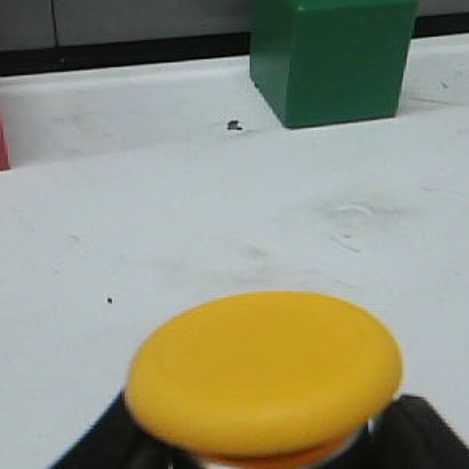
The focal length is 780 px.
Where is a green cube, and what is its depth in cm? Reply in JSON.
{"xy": [333, 20], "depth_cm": 28.2}
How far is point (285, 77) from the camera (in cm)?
29.5
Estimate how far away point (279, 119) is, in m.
0.311
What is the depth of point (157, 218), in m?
0.255
